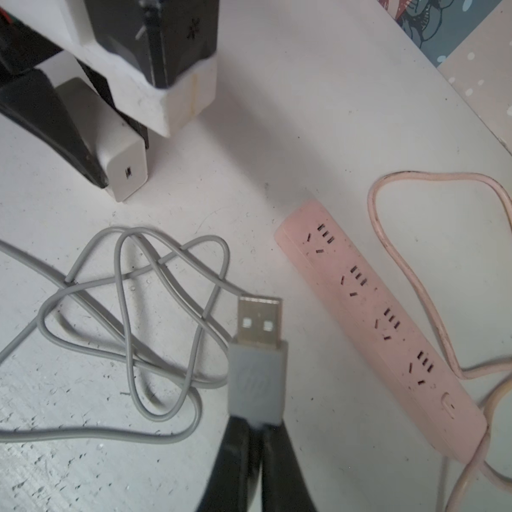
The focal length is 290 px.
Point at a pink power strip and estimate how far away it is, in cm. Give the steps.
Position in the image: (423, 382)
Opposite edges: (292, 214), (474, 450)
Apparent size = sqrt((474 - 292)^2 + (450 - 214)^2) = 298 px
Physical size ≈ 22.7 cm
Depth = focal length * physical size / apparent size = 290 * 22.7 / 298 = 22.1 cm
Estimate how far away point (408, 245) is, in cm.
29.6
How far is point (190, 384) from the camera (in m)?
0.207
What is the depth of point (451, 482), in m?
0.244
